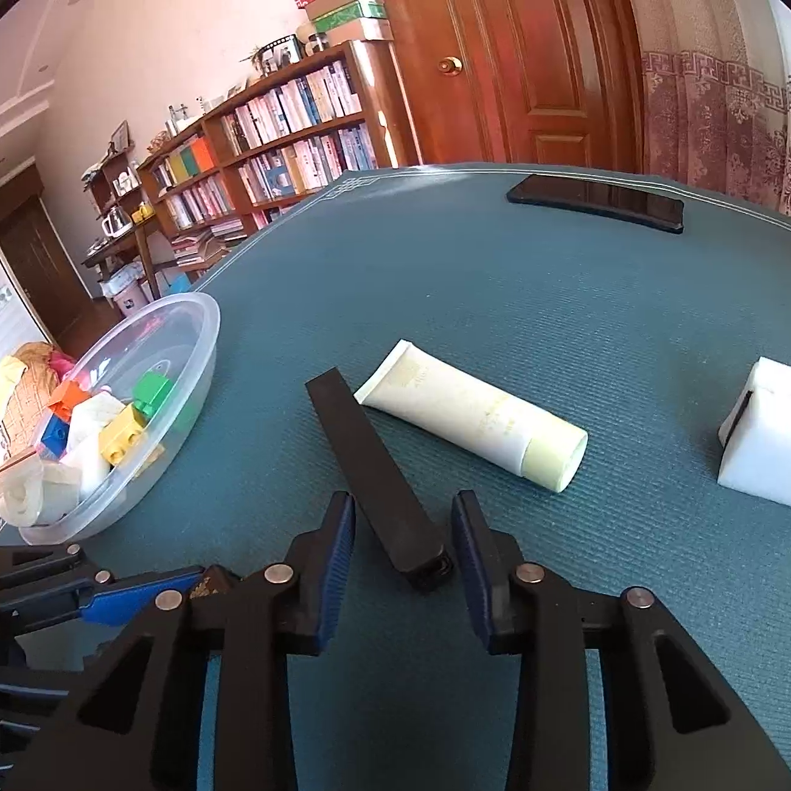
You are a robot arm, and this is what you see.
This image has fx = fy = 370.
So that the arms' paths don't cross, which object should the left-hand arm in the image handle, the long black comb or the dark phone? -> the long black comb
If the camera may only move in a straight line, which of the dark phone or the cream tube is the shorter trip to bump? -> the cream tube
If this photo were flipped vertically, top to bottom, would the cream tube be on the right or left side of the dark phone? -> left
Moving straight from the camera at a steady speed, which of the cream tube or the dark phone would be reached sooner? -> the cream tube
